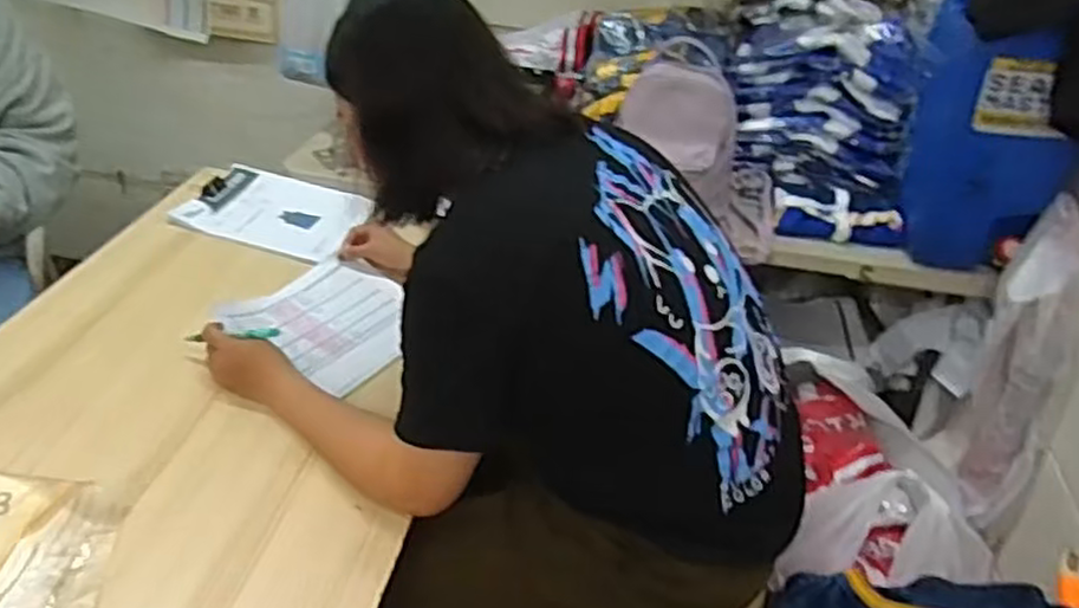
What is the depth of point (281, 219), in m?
1.344
